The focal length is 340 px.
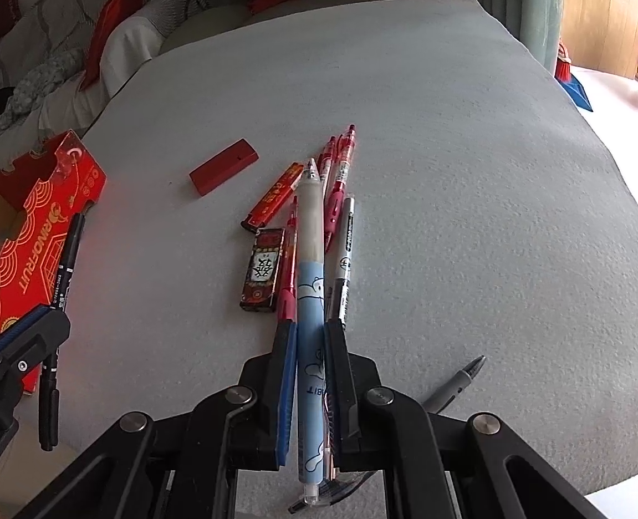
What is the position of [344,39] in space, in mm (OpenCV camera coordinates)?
(42, -341, 452)

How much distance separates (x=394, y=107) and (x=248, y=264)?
224 millimetres

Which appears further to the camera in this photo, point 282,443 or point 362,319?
point 362,319

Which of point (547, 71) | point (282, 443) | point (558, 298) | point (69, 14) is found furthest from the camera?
point (69, 14)

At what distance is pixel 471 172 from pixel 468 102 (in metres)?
0.112

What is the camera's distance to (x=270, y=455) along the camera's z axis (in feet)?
0.214

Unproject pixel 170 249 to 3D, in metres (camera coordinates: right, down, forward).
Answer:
(-0.136, -0.008, 0.292)

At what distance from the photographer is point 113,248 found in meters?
0.312

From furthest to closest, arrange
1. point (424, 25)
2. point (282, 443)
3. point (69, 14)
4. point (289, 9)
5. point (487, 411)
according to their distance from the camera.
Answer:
1. point (69, 14)
2. point (289, 9)
3. point (424, 25)
4. point (487, 411)
5. point (282, 443)

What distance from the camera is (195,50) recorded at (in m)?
0.581

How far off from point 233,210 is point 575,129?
0.360m

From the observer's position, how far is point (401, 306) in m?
0.220

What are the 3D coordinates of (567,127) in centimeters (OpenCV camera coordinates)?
(26.4, -13.4, 27.0)

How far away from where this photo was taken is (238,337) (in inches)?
9.18

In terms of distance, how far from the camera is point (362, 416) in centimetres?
7.6

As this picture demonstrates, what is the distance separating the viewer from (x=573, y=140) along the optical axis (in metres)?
0.259

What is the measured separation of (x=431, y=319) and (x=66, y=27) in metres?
2.067

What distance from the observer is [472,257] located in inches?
8.92

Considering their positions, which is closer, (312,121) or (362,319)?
(362,319)

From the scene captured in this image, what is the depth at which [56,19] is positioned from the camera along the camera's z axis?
1.065 meters

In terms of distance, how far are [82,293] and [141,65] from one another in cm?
63.6

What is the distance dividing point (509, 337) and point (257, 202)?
0.230 metres

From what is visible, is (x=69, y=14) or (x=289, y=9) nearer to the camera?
(x=289, y=9)
